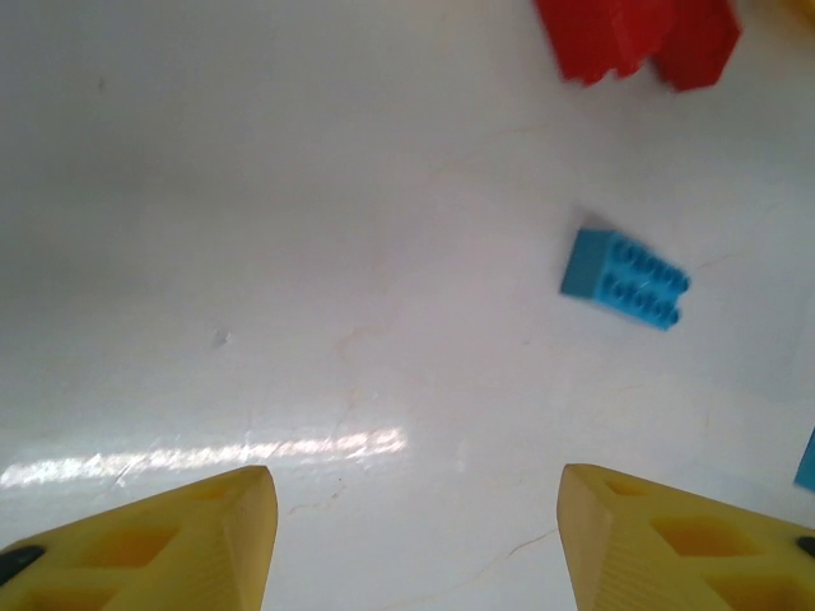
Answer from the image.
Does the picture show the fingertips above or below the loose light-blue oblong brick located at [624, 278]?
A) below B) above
A) below
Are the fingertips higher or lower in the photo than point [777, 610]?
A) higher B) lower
A) higher
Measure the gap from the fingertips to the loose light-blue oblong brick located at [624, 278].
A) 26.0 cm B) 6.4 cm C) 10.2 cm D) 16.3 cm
D) 16.3 cm
